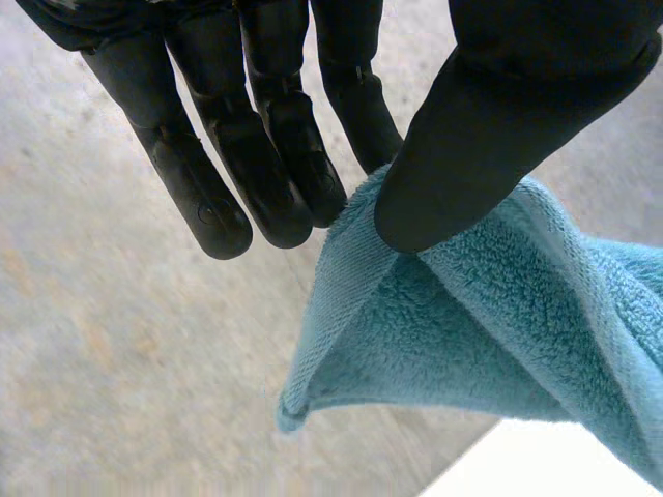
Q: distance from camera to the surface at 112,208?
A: 23.7 in
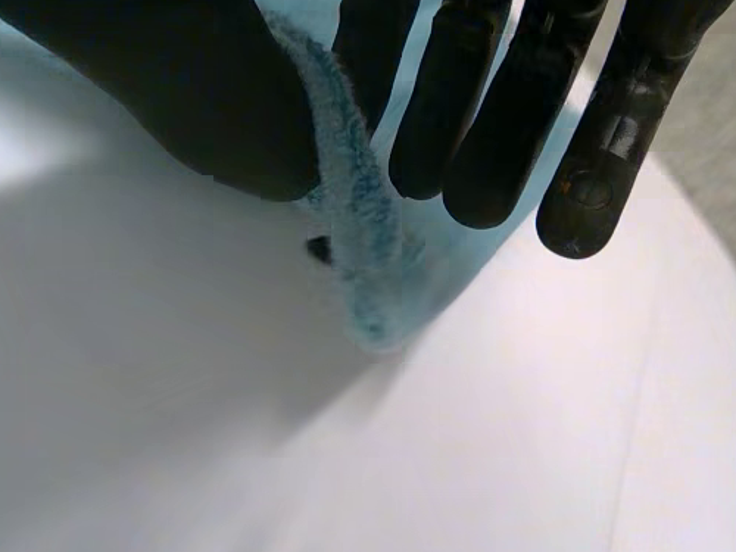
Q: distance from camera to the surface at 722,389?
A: 15.1 in
